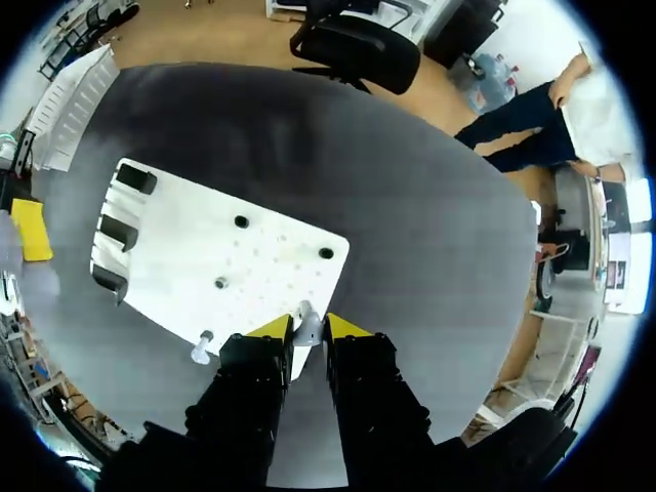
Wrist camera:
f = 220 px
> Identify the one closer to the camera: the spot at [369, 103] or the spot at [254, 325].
the spot at [254, 325]
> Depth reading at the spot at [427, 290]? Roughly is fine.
roughly 22 cm
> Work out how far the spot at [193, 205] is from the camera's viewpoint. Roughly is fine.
roughly 19 cm
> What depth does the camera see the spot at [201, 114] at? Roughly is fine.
roughly 20 cm
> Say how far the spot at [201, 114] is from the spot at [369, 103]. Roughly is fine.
roughly 20 cm
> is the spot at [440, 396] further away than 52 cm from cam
no
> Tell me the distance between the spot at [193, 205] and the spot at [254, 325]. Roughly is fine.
roughly 13 cm
